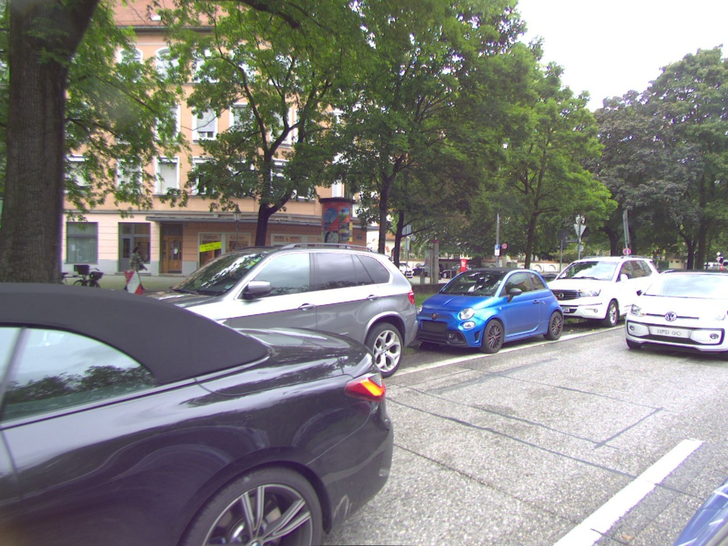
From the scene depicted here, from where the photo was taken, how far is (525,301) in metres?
8.54

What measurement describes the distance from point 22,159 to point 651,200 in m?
32.0

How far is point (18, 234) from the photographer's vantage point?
26.9ft

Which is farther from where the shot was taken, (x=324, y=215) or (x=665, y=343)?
(x=324, y=215)

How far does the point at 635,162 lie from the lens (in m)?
29.9

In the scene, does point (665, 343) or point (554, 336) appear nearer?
point (665, 343)

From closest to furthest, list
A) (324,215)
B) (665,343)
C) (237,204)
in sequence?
(665,343) → (324,215) → (237,204)

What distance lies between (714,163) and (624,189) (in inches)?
278

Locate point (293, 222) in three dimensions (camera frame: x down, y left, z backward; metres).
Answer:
(-3.17, 4.57, -29.19)

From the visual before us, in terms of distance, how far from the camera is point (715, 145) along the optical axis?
112 feet

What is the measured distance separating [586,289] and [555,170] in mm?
10043

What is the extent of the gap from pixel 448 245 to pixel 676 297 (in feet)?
130

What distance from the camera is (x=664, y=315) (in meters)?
7.78

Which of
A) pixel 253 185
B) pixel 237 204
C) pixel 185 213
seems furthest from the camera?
pixel 185 213

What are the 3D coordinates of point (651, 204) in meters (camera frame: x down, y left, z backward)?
(-4.38, -19.00, -29.74)

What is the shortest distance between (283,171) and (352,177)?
171 inches

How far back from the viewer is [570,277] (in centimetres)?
1267

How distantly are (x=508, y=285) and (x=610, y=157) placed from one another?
3095 centimetres

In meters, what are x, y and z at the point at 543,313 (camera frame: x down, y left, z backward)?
(0.77, -3.59, -9.00)

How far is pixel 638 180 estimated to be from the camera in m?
31.4

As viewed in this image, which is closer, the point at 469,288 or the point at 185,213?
the point at 469,288

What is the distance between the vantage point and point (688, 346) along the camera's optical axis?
24.6 feet

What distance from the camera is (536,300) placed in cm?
881
